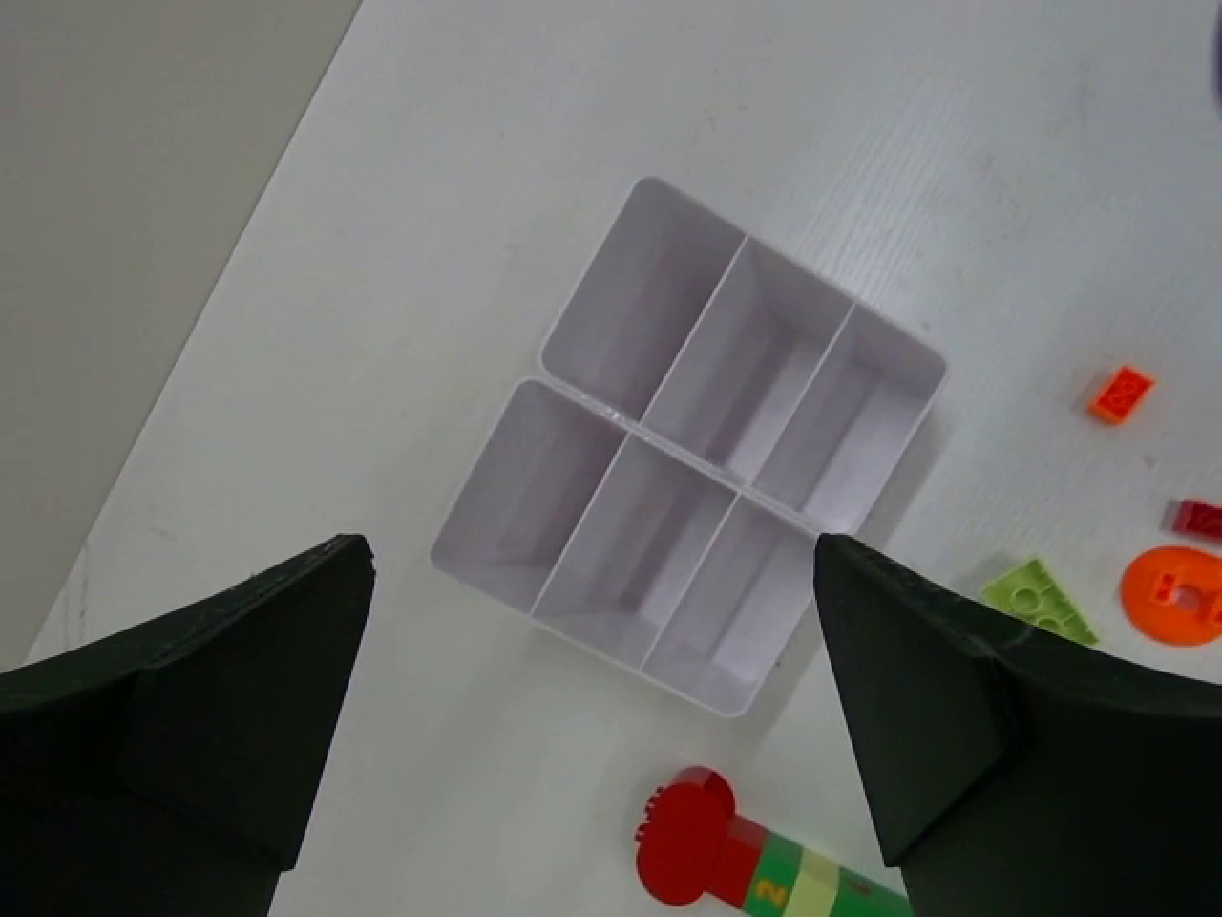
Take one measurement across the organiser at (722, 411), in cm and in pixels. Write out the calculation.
Physical size ≈ 19.5 cm
Opposite edges: (577, 642), (799, 267)
Size in the image = √((799 − 577)² + (642 − 267)²) = 436 px
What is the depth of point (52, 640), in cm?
56.8
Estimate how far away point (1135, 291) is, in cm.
36.7
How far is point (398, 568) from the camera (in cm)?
48.1
